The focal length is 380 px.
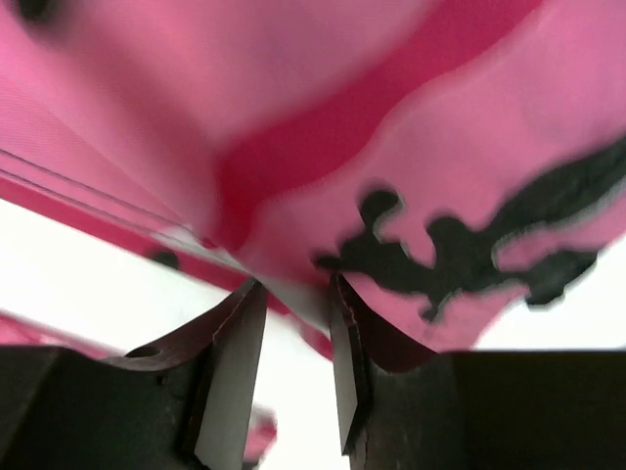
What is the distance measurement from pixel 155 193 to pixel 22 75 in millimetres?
45

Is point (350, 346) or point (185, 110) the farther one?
point (185, 110)

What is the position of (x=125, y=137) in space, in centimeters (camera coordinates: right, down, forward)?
(-5.6, -3.1, 11.4)

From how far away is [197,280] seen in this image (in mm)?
147

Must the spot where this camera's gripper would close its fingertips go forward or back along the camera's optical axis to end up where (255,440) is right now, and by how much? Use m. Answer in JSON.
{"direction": "forward", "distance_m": 0.053}

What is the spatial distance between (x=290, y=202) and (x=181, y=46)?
56mm

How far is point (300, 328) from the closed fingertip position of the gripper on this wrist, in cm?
2.6

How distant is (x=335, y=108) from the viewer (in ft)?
0.385

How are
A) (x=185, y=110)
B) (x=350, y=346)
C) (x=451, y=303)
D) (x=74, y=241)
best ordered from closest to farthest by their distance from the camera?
1. (x=350, y=346)
2. (x=185, y=110)
3. (x=74, y=241)
4. (x=451, y=303)

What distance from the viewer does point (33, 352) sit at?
0.110 feet

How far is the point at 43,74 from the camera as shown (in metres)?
0.101

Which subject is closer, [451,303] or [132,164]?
[132,164]

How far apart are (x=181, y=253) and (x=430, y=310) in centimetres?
10.1

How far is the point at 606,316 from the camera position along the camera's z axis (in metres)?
0.168

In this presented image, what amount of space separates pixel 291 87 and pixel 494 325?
13.6 cm

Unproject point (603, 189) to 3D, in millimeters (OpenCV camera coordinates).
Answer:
(104, -19, 136)

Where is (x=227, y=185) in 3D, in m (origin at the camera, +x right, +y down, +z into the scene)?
(-0.028, -0.018, 0.127)

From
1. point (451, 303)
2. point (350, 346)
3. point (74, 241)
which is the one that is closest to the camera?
point (350, 346)

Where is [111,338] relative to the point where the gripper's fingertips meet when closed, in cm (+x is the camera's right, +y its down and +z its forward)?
(-8.1, 2.6, 1.5)

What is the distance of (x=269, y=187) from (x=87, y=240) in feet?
0.223

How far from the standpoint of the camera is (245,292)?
0.119 metres

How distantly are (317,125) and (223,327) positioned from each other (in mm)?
68

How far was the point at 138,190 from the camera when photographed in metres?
0.126

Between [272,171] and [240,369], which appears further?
[272,171]

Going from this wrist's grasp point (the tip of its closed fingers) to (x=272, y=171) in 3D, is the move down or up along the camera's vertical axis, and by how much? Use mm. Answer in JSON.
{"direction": "up", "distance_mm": 39}

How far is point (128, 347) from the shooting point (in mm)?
168

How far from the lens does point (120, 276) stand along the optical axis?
0.474 feet
